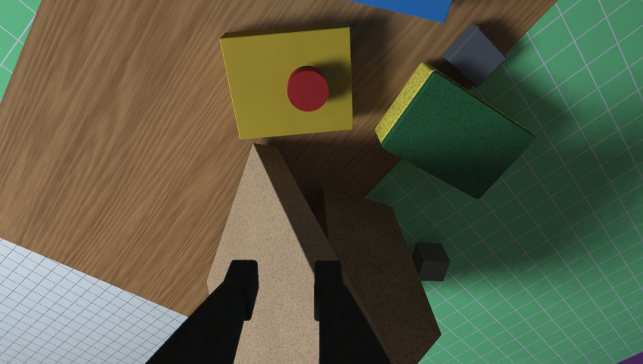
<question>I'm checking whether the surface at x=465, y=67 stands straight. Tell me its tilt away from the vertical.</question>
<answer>89 deg</answer>
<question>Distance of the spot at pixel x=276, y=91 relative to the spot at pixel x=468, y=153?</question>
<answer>16.0 cm</answer>
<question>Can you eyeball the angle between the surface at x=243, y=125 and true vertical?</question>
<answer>90 deg</answer>
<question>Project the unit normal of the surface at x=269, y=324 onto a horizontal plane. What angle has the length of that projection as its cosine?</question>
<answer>20 deg</answer>
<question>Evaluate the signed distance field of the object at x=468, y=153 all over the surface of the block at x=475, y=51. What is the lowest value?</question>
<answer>0.5 cm</answer>
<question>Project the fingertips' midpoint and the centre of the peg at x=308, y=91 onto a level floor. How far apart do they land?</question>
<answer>1.3 cm</answer>
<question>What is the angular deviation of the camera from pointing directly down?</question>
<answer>31 deg</answer>
